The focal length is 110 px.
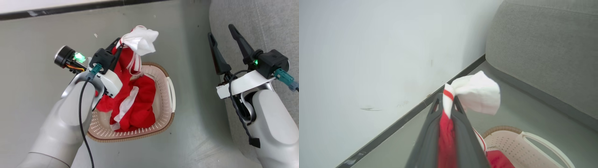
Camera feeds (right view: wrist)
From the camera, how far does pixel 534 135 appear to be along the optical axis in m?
0.234

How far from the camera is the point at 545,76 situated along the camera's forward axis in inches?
12.22

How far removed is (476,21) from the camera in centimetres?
42.8

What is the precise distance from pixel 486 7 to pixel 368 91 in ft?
1.606

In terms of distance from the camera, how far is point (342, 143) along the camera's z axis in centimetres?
35.0

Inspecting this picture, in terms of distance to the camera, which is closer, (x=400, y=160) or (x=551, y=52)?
(x=551, y=52)

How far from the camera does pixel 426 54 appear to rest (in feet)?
1.206

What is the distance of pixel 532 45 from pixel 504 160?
1.065ft

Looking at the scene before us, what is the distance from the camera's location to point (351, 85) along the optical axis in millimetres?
277

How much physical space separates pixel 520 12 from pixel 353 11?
15.24 inches

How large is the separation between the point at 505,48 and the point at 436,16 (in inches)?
9.32

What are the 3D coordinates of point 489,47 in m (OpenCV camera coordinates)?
(0.154, -0.156, 0.424)

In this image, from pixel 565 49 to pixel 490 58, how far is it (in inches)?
9.01

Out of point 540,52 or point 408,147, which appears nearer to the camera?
point 540,52

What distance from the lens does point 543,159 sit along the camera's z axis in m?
0.238

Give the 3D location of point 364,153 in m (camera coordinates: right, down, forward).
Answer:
(-0.324, 0.245, 0.420)

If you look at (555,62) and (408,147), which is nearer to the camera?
(555,62)

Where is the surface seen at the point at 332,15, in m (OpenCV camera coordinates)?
(-0.212, -0.135, 0.190)

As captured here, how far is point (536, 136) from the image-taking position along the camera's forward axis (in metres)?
0.233

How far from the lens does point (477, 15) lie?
408 millimetres

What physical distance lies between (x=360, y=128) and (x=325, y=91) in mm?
169
